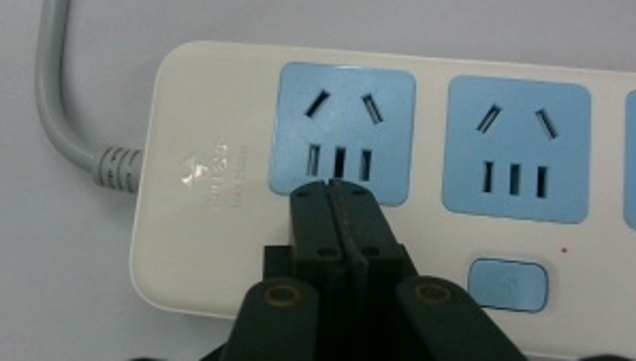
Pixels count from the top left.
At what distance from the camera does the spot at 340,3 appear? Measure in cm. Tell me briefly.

Looking through the camera, the spot at 340,3 is about 15.4cm away.

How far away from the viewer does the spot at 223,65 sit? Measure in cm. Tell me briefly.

Along the camera's viewing axis, the spot at 223,65 is 12.0cm out.

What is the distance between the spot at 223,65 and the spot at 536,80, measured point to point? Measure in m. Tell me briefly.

The actual distance between the spot at 223,65 and the spot at 536,80 is close to 0.080m.

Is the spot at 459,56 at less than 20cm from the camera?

yes

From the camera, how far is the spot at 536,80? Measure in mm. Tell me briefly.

In this image, the depth of the spot at 536,80 is roughly 119mm.

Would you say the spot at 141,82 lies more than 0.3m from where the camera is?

no

